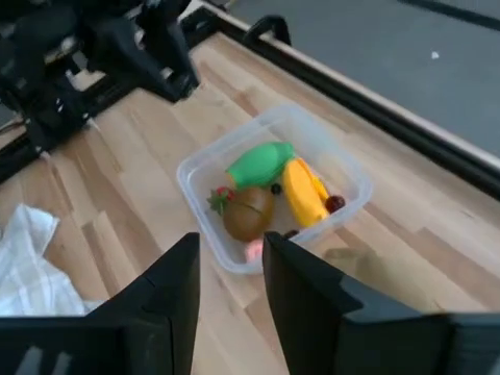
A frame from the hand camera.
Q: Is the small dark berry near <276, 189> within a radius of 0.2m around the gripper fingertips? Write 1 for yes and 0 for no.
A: 0
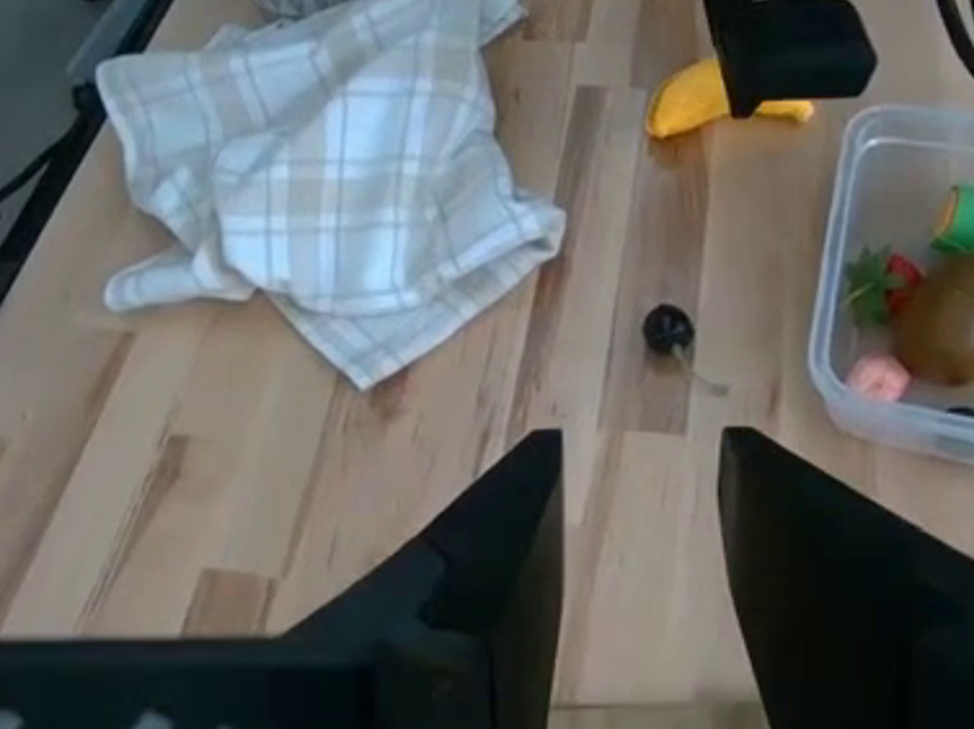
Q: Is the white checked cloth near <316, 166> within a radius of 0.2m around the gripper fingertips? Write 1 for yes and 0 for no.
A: 0
